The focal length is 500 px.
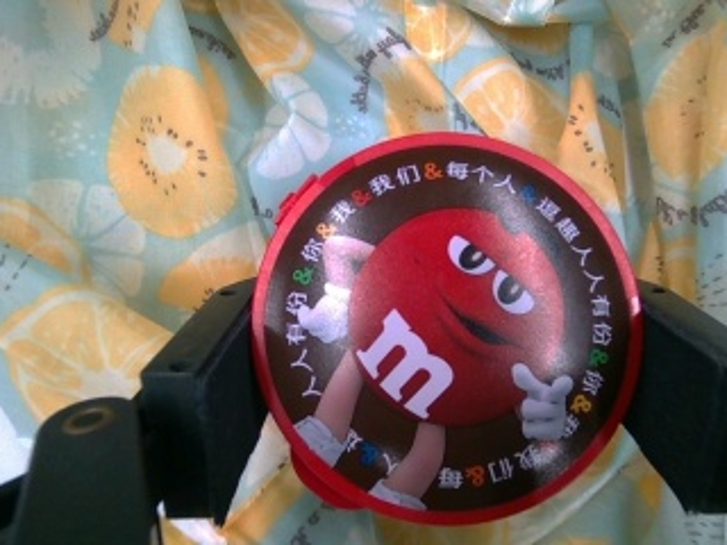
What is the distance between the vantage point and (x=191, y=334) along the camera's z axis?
0.077 metres

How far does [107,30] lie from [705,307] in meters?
0.184

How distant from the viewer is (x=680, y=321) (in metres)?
0.075

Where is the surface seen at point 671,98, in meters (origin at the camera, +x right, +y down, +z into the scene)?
(0.094, -0.053, 0.144)

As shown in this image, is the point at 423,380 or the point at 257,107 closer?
the point at 423,380

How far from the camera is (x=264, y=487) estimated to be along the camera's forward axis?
0.118m

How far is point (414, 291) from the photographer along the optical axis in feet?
0.264

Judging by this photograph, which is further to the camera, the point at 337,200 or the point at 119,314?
the point at 119,314

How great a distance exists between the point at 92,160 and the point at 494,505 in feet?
0.468

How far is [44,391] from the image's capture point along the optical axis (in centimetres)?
12.0

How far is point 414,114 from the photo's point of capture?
16.0 cm

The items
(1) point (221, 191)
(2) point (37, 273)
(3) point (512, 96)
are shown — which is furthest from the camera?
(3) point (512, 96)

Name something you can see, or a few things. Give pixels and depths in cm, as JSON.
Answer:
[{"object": "red-lidded candy jar", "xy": [441, 330], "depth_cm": 8.0}]

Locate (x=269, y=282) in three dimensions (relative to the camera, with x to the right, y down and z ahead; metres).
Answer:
(-0.015, 0.002, 0.082)

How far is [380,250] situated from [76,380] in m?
0.081

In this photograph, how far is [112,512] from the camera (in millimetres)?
50

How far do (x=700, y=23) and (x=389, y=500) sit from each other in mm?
152

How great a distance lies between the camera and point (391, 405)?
81mm
